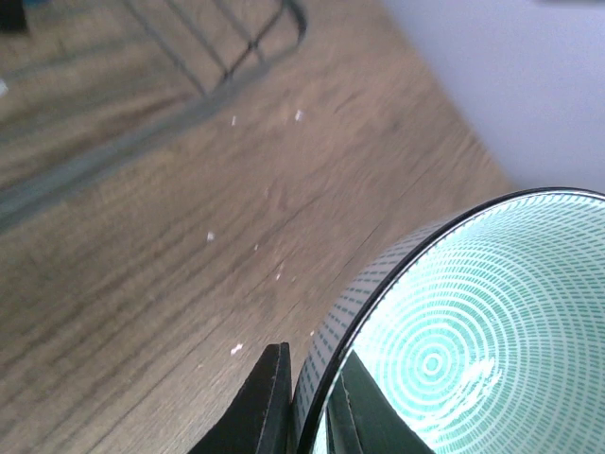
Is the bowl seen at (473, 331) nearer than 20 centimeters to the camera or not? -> yes
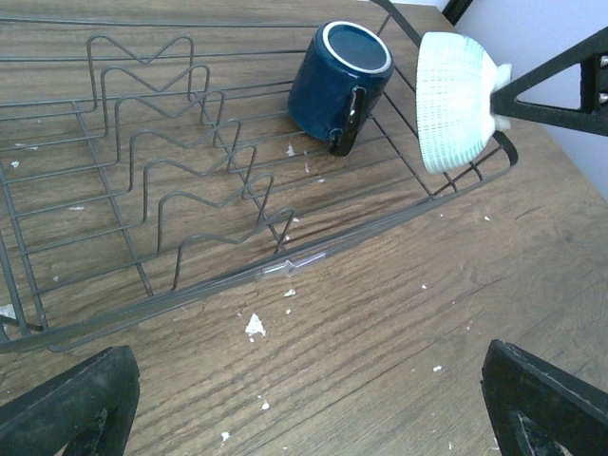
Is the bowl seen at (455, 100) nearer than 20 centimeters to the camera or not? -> no
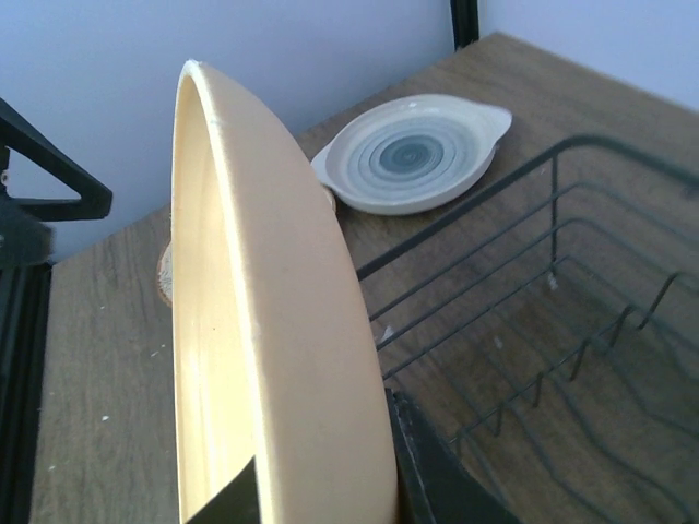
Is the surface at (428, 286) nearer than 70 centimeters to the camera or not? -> yes
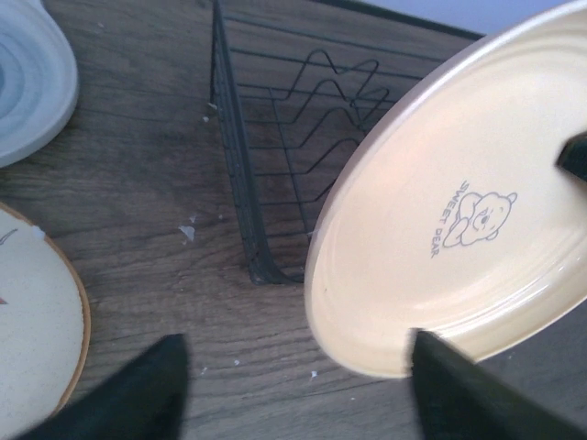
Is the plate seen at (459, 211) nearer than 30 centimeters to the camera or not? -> yes
